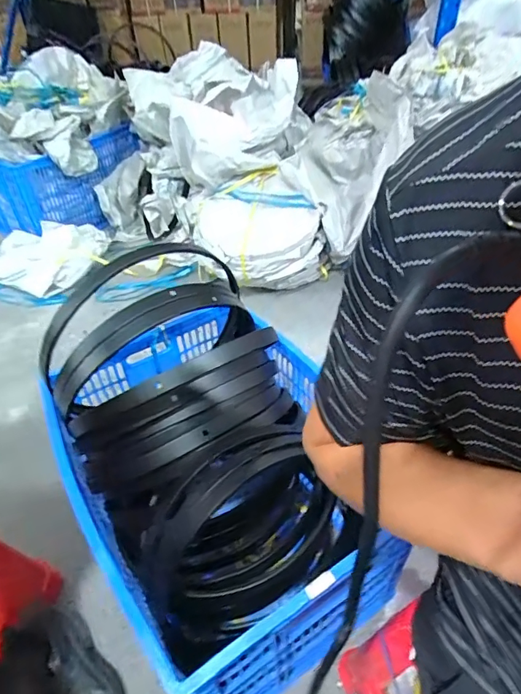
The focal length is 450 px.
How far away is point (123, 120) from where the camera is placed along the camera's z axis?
201.5cm

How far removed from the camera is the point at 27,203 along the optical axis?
77.37 inches

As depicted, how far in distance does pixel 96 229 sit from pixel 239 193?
0.722 metres

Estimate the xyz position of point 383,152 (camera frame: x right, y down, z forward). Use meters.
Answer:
(0.393, -0.621, 1.440)

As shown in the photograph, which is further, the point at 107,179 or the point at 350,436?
the point at 107,179

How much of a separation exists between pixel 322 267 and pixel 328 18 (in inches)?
56.73

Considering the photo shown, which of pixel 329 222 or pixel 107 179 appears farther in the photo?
pixel 107 179

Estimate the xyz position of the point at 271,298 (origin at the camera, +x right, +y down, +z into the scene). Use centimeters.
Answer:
(4.2, -17.8, 166.8)

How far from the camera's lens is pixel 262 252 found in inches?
59.54

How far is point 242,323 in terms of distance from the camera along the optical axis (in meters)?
1.143

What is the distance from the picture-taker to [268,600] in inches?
37.04

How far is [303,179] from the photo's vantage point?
4.842 ft

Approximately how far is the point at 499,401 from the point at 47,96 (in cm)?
224.9

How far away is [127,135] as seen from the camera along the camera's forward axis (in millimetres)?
2084

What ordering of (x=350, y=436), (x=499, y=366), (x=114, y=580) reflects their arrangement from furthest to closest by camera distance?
(x=114, y=580)
(x=350, y=436)
(x=499, y=366)

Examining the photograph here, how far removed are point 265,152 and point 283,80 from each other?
0.242 meters

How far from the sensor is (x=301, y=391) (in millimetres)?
994

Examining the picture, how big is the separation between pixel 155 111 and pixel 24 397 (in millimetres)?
1182

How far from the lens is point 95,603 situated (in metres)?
1.000

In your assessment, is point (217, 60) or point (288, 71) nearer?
point (288, 71)

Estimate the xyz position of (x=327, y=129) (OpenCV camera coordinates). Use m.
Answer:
(0.226, -0.740, 1.532)

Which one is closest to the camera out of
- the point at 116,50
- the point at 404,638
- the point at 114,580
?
the point at 404,638

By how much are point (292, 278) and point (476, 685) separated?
1.406 metres
